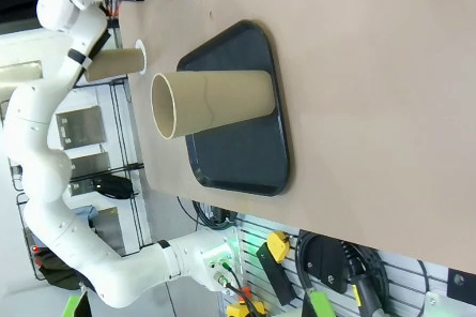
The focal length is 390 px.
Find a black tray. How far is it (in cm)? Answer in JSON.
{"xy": [243, 156], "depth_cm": 64.4}
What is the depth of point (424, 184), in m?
0.332
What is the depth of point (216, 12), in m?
0.608
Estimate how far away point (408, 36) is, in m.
0.305
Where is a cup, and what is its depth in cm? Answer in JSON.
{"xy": [193, 103], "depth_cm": 45.7}
